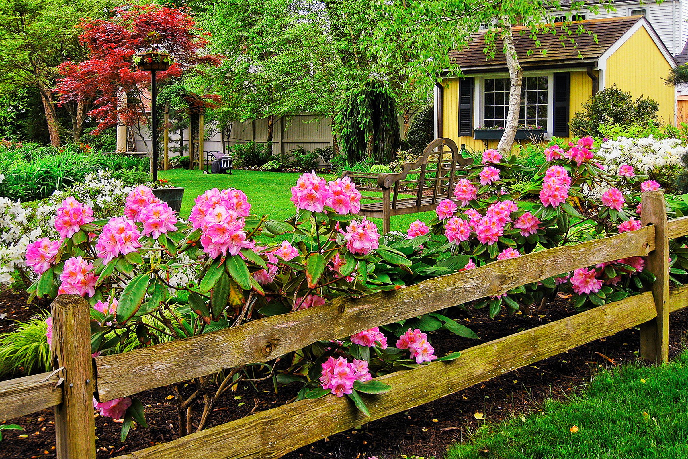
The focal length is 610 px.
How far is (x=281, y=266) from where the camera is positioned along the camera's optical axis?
2365 millimetres

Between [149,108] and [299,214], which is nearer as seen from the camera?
[299,214]

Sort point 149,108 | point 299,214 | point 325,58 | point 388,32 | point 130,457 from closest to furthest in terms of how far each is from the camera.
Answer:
point 130,457 < point 299,214 < point 388,32 < point 325,58 < point 149,108

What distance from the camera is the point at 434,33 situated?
12.5 metres

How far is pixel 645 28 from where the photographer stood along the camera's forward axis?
16672 millimetres

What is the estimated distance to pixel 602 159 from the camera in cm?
361

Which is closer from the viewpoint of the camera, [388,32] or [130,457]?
[130,457]

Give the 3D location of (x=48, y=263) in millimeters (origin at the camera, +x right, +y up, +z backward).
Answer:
(-973, -110, -1998)

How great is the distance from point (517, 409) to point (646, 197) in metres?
1.45

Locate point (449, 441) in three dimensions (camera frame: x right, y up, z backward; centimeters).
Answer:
(45, -90, -257)

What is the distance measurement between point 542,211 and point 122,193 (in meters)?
3.54

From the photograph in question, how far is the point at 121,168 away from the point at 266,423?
964cm

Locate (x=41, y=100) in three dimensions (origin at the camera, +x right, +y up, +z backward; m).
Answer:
(-11.90, 5.08, -23.89)

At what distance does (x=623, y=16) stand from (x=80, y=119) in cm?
1855

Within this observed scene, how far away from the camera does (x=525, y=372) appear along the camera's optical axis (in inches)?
130

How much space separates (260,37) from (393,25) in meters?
7.70

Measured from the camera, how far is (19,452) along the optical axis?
7.89 ft

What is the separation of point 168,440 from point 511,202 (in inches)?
87.3

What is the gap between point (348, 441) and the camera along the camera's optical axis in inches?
99.7

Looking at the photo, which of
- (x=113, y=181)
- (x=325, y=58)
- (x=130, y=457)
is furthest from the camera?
(x=325, y=58)

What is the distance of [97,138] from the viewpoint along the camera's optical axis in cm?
2377

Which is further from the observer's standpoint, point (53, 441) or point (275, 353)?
point (53, 441)

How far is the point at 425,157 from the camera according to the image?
615 centimetres
